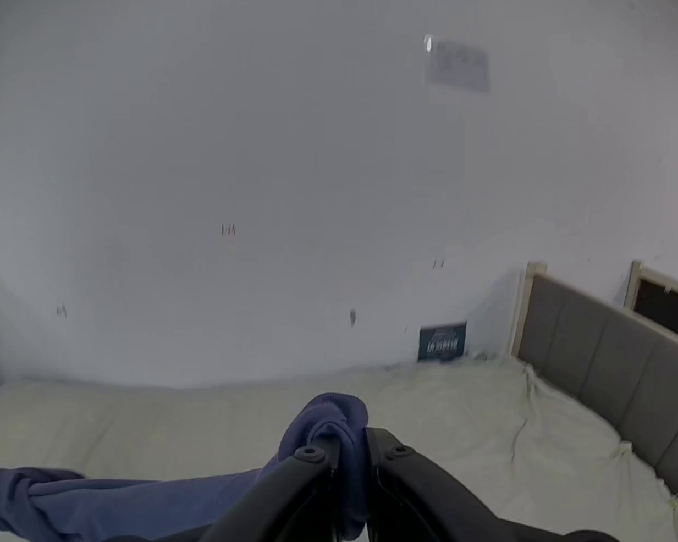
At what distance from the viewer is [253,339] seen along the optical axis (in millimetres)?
884

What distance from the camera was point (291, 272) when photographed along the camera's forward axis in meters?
0.857

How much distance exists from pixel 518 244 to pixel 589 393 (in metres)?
0.541

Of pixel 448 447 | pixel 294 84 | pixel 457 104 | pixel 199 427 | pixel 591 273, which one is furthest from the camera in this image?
pixel 591 273

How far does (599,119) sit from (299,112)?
1.152 metres

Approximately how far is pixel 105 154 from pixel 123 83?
0.684 feet

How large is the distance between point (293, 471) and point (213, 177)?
32.25 inches

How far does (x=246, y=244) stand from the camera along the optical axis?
0.820m

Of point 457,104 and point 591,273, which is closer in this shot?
point 457,104

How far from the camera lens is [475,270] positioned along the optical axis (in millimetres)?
942

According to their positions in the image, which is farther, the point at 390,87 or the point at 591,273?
the point at 591,273

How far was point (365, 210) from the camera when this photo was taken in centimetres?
84.8

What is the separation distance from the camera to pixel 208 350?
0.869 m

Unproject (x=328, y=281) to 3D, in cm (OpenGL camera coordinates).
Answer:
(-3.1, -3.0, -87.9)

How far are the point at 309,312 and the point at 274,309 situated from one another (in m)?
0.100

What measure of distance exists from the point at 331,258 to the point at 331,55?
22.43 inches

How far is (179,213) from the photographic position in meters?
0.770

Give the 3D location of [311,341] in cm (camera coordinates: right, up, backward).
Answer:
(-8.3, -21.0, -91.4)

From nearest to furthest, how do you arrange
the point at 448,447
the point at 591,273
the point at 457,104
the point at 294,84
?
the point at 448,447 < the point at 294,84 < the point at 457,104 < the point at 591,273

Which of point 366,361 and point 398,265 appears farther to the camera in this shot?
point 366,361

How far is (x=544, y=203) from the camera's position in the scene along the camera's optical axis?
92.1 cm

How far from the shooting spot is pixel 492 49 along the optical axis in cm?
76.8

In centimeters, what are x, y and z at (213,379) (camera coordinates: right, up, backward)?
(-39.8, -33.2, -89.2)
